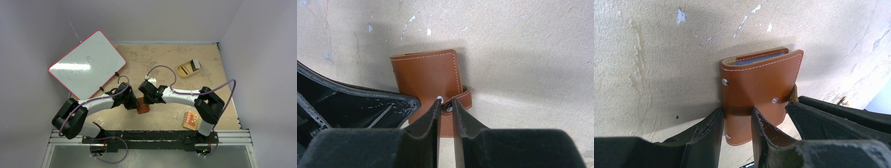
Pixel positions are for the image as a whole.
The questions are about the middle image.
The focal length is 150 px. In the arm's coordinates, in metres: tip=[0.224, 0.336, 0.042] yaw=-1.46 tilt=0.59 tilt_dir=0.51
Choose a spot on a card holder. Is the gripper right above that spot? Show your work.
Card holder: pixel (427, 73)
Going straight down, the gripper lands at: (449, 96)
Gap right in the image: about -0.024 m
Gap up in the image: about 0.024 m
Image right, in the arm's axes = (cos(yaw), sin(yaw)) = (cos(-1.46), sin(-1.46)) = (0.111, -0.994)
Image up, in the arm's axes = (-sin(yaw), cos(yaw)) = (0.994, 0.111)
Move = gap right * image right + gap up * image up = -0.024 * (0.111, -0.994) + 0.024 * (0.994, 0.111) = (0.021, 0.027) m
Goal = tip + move = (0.224, 0.336) + (0.021, 0.027) = (0.245, 0.363) m
Distance to move = sqrt(0.021^2 + 0.027^2) = 0.034 m
Lined up (within 0.02 m)? 0.034 >= 0.02, so no
